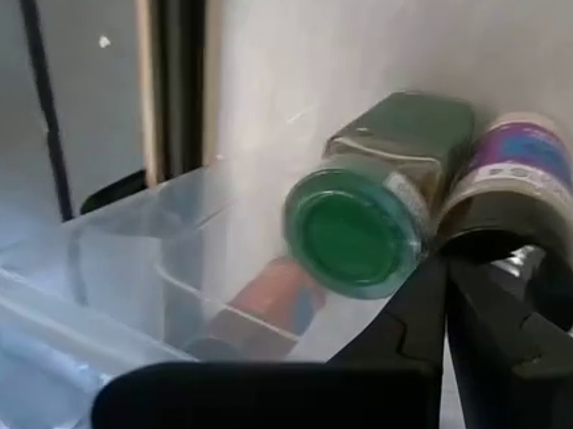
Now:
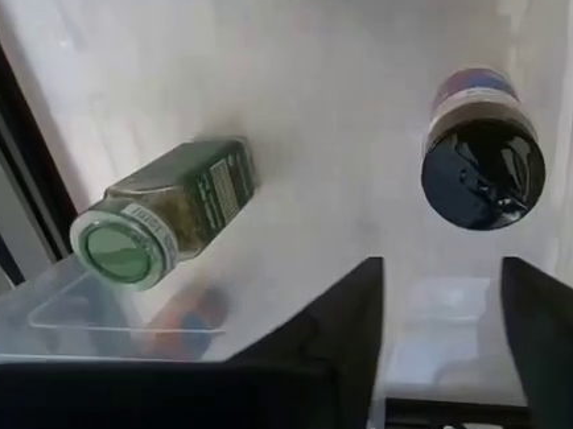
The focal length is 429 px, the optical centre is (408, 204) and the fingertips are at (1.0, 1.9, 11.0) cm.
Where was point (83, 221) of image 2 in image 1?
[318, 183]
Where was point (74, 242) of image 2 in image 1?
[290, 204]
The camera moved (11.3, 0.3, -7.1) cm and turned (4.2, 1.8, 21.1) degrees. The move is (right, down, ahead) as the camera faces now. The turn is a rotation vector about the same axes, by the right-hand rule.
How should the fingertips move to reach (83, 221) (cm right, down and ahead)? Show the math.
In image 1: (318, 183)
Lens distortion: small
Without the rotation = (318, 183) rotated by (-4.2, -1.8, -21.1) degrees = (308, 250)
Disparity in x = 308 - 83 = 225 px
Pixels from centre = 308 - 408 = -100 px
Depth = (focal length * move right - pixels from centre * move ahead) / disparity = (429 * 11.3 - (-100) * (-7.1)) / 225 = (4847.7 - 710) / 225 = 4137.7 / 225 = 18.4 cm
Right of the camera ~ -14.1 cm
Down from the camera ~ 0.7 cm
From the fingertips = (right, down, depth) - fingertips = (-14.1, 0.7, 18.4) - (1.0, 1.9, 11.0) = (-15.1, -1.2, 7.4) cm
Between the fingers? no
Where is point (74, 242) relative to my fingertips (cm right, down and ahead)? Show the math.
In image 1: (290, 204)
Lens distortion: small
Without the rotation = (290, 204) rotated by (-4.2, -1.8, -21.1) degrees = (289, 281)
Disparity in x = 289 - 74 = 215 px
Pixels from centre = 289 - 408 = -119 px
Depth = (focal length * move right - pixels from centre * move ahead) / disparity = (429 * 11.3 - (-119) * (-7.1)) / 215 = (4847.7 - 844.9) / 215 = 4002.8 / 215 = 18.6 cm
Right of the camera ~ -14.7 cm
Down from the camera ~ 1.6 cm
From the fingertips = (right, down, depth) - fingertips = (-14.7, 1.6, 18.6) - (1.0, 1.9, 11.0) = (-15.7, -0.3, 7.6) cm
Between the fingers? no
